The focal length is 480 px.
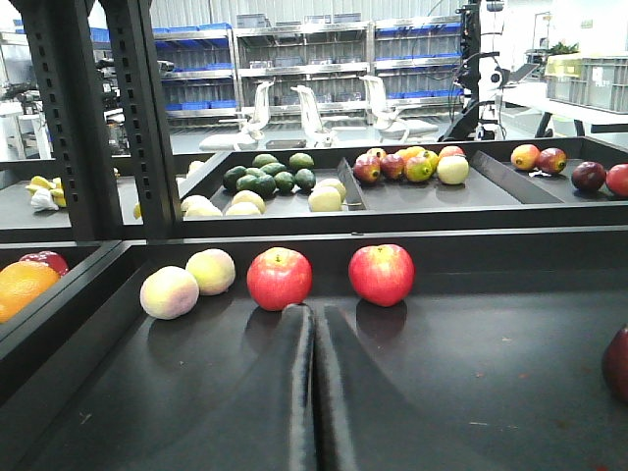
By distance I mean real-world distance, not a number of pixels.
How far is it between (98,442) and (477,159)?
1.307m

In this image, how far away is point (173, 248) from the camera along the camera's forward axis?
2.756 feet

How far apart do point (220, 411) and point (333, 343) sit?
0.099ft

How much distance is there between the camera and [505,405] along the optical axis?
0.513 metres

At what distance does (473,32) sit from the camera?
2.209m

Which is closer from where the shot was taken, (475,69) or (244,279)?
(244,279)

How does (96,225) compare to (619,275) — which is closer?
(619,275)

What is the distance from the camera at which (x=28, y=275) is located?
0.722 m

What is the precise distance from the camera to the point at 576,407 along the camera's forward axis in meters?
0.504

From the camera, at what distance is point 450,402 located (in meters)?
0.522

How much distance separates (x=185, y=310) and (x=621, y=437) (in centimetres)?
55.2

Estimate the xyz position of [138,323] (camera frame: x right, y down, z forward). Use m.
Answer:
(-0.254, 0.152, 0.722)

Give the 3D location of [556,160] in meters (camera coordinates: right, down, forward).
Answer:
(0.673, -0.164, 1.343)

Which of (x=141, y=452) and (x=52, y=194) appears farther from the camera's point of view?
(x=52, y=194)

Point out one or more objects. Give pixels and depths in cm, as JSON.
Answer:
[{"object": "dark red fruit", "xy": [618, 363], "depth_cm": 48.8}]

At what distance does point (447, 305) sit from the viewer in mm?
723

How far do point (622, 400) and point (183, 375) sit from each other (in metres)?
0.487

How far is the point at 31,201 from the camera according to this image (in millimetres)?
1294
